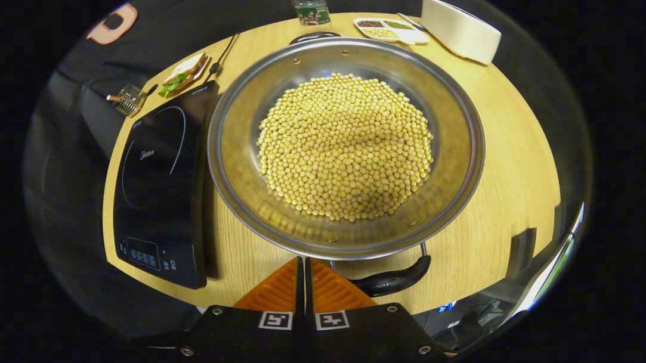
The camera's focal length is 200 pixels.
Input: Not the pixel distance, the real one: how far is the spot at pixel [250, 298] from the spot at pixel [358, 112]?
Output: about 9.3 inches
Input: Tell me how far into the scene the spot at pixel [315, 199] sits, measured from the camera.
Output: about 8.0 inches
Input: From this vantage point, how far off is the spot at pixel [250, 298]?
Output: about 3.2 inches
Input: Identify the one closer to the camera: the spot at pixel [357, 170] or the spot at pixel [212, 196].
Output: the spot at pixel [357, 170]
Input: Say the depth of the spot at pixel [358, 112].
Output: about 8.8 inches
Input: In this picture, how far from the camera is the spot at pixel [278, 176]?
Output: about 8.4 inches
